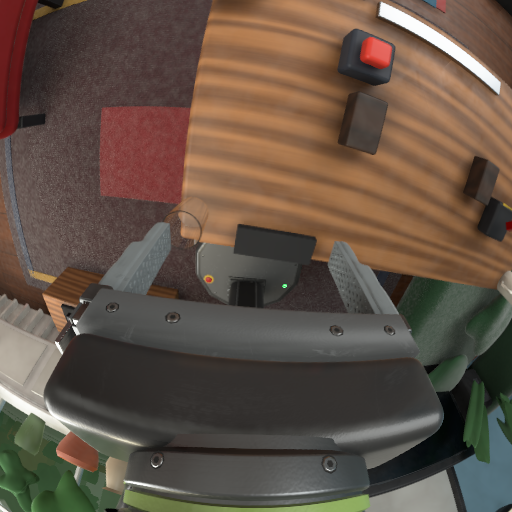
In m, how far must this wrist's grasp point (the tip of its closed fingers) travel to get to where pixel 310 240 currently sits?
0.335

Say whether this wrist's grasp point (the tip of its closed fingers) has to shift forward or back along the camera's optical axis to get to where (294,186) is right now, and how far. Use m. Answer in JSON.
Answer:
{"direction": "forward", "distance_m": 0.279}

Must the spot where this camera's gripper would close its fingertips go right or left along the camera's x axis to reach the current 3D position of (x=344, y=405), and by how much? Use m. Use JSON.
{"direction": "right", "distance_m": 0.024}

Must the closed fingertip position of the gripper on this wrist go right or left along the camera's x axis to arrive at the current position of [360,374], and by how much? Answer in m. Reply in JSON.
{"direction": "right", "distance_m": 0.031}

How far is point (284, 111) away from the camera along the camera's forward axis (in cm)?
37.3

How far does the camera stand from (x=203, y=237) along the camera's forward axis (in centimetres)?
49.5

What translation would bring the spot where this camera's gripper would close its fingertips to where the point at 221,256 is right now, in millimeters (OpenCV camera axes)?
(-155, 10, 954)

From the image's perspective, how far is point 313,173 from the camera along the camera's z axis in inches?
16.91

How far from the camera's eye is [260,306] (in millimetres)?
1033

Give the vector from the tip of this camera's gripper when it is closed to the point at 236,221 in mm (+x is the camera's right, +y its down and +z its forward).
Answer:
(-35, -60, 315)

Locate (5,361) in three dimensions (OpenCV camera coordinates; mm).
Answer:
(-1743, 734, 960)

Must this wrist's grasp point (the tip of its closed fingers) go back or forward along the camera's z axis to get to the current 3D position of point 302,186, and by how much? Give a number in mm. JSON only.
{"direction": "forward", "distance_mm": 279}

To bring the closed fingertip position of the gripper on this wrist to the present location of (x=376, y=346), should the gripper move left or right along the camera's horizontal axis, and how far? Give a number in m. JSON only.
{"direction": "right", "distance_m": 0.040}

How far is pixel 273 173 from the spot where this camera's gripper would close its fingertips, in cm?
30.4

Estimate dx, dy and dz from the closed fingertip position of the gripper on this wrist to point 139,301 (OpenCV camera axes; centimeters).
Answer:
(-3.5, 2.2, -9.1)

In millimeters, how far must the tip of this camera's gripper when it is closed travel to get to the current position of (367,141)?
321

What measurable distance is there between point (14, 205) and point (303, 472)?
2.165m

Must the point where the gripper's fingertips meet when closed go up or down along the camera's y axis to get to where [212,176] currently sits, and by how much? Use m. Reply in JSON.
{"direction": "up", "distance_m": 0.138}

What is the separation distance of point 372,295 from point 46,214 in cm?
188.1

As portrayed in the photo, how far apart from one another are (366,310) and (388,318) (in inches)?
1.18
